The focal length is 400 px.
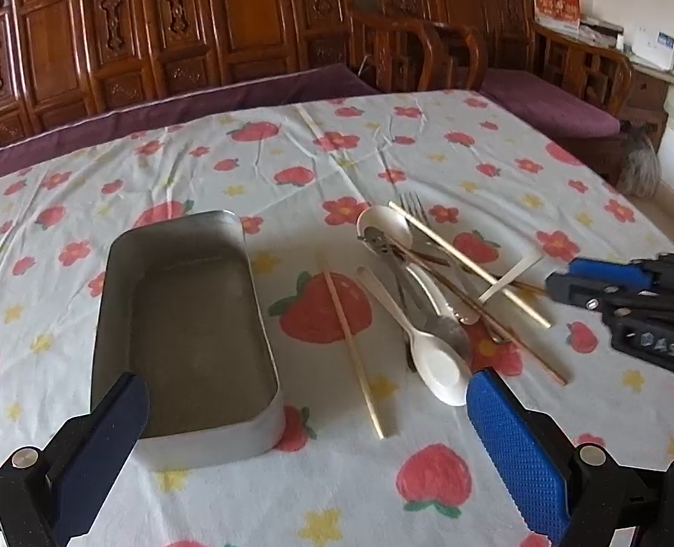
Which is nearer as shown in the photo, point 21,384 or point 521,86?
point 21,384

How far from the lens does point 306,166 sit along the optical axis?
0.50 meters

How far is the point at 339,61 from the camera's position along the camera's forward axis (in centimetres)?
122.1

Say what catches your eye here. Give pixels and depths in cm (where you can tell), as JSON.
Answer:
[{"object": "empty metal tray", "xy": [212, 446], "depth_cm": 20.6}, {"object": "fork", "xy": [418, 211]}, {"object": "lone chopstick", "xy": [352, 346], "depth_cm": 29.9}, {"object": "table", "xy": [321, 526], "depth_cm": 20.4}]

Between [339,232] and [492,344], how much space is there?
0.19m

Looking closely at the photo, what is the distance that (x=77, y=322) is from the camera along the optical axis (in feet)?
1.01

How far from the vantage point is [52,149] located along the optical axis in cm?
86.9

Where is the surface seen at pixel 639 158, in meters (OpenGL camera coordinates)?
(1.359, 0.493, -1.317)

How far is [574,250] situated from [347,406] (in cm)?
30.7

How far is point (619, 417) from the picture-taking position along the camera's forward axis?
0.24 m

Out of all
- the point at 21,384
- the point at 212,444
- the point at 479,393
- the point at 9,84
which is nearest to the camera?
the point at 479,393

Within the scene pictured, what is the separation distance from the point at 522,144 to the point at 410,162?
0.23 meters

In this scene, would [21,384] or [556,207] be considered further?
[556,207]

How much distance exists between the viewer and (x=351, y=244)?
0.39 m

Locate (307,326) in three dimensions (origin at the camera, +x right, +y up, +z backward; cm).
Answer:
(-2.4, -4.2, -31.6)

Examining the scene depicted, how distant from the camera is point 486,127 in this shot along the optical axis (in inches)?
24.19

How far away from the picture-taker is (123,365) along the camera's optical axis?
26.8 cm

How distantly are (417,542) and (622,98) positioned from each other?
1.44 metres
